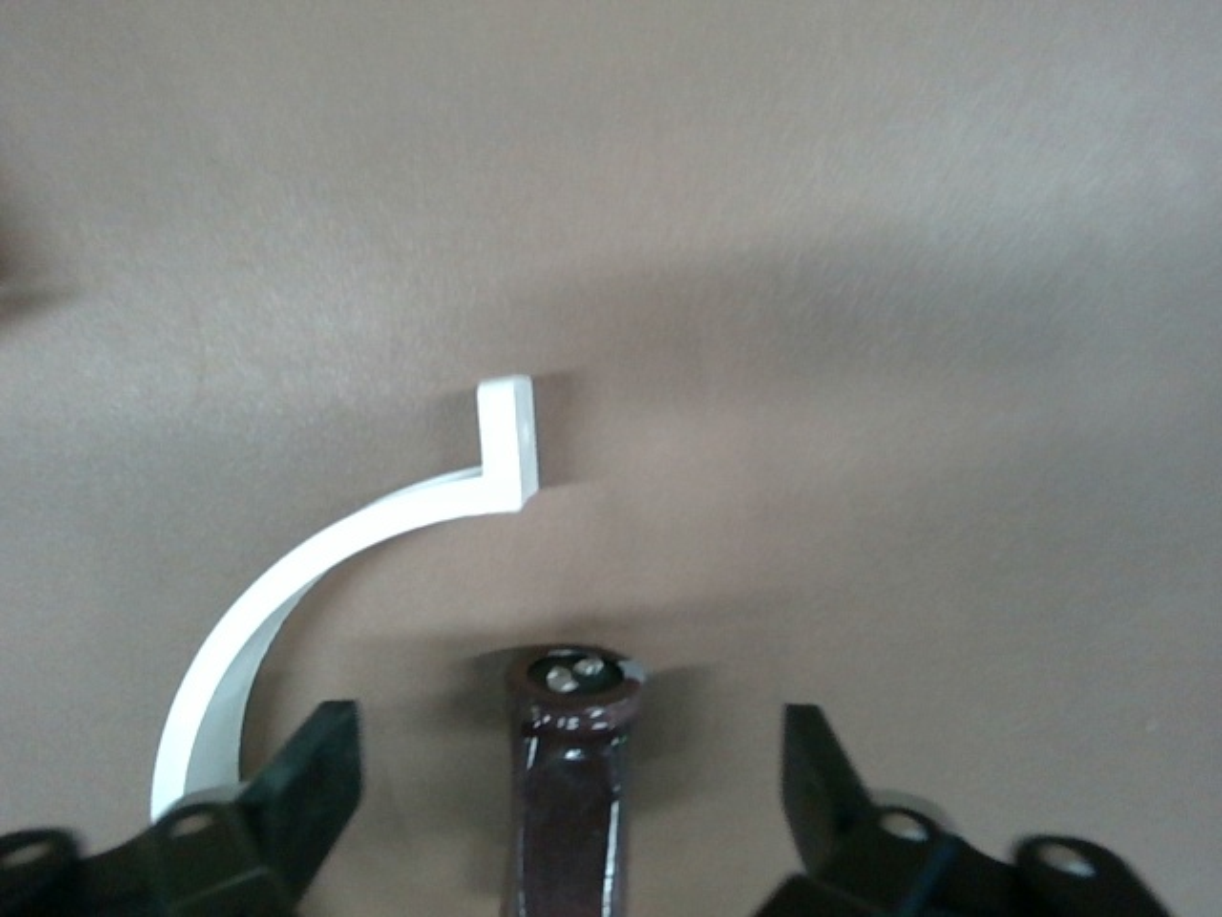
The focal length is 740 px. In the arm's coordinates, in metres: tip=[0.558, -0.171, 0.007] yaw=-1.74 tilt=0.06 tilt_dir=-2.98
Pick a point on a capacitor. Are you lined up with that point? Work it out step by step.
Capacitor: pixel (566, 776)
Where the gripper would land: (570, 746)
Error right in the image: about -0.001 m
Error up in the image: about 0.001 m
Image right, in the arm's axes = (cos(yaw), sin(yaw)) = (cos(-1.74), sin(-1.74)) = (-0.168, -0.986)
Image up, in the arm's axes = (-sin(yaw), cos(yaw)) = (0.986, -0.168)
Move = error right * image right + error up * image up = -0.001 * (-0.168, -0.986) + 0.001 * (0.986, -0.168) = (0.001, 0.001) m
Target = tip + move = (0.558, -0.171) + (0.001, 0.001) = (0.559, -0.170) m
Distance to move = sqrt(0.001^2 + 0.001^2) = 0.001 m
Lined up (within 0.02 m)? 0.001 < 0.02, so yes
